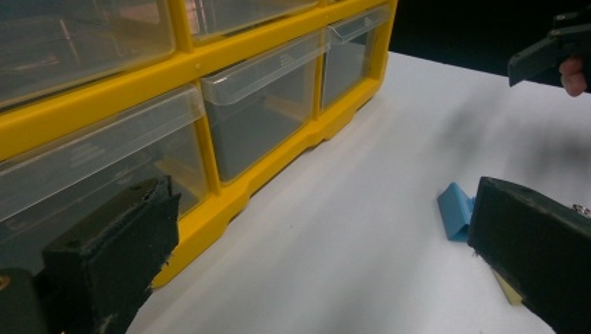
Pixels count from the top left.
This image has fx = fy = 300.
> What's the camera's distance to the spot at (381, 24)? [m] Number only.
0.314
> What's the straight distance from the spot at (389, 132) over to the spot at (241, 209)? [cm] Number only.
17.4
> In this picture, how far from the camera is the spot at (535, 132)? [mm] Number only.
318
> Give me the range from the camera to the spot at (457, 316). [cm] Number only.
17.2
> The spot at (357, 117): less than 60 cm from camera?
Yep.
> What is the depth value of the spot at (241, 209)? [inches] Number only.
9.0
